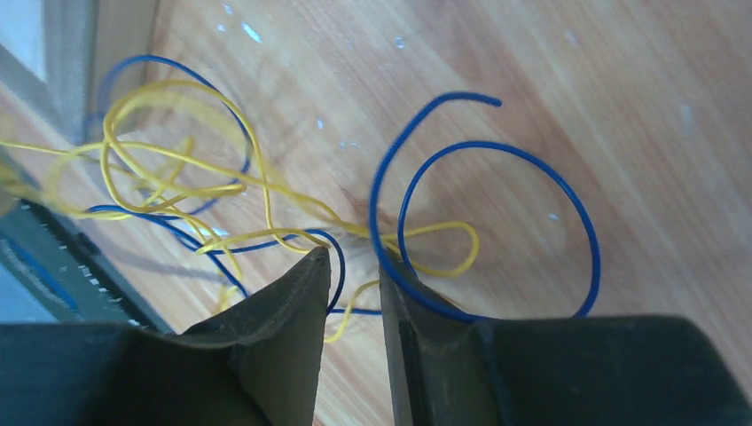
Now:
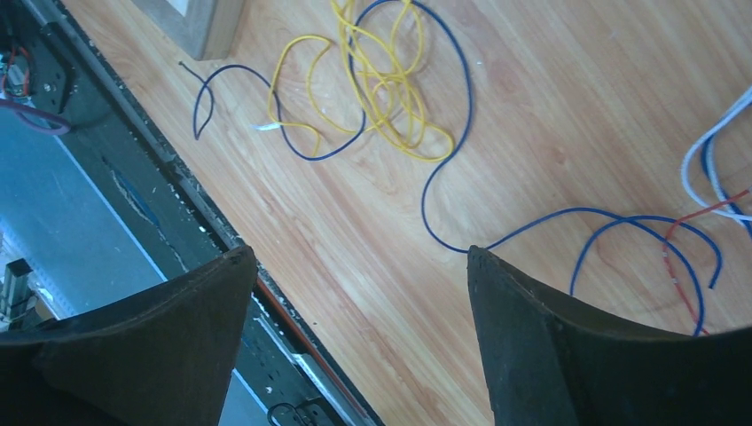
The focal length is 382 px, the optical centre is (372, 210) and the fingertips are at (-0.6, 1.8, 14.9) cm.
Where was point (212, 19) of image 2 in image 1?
[90, 92]
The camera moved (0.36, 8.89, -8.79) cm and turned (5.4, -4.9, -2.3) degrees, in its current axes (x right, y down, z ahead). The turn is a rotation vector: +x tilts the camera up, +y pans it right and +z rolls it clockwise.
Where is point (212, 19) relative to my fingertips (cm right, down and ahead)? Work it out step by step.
Same point in image 1: (90, 92)
Lens distortion: small
With the camera's turn undone = (90, 92) rotated by (-5.4, 4.9, 2.3) degrees = (147, 126)
Shift in y = 126 - 19 = 107 px
Pixels from centre = 126 - 210 = -84 px
Depth = (focal length * move down - pixels from centre * move ahead) / shift = (382 * 8.89 - (-84) * (-8.79)) / 107 = (3395.98 - 738.36) / 107 = 2657.62 / 107 = 24.8 cm
Right of the camera: about -10.5 cm
Down from the camera: about -12.5 cm
Offset = (right, down, depth) - fingertips = (-10.5, -12.5, 24.8) - (-0.6, 1.8, 14.9) = (-9.9, -14.3, 9.9) cm
Would closing now pinch that exact spot? no
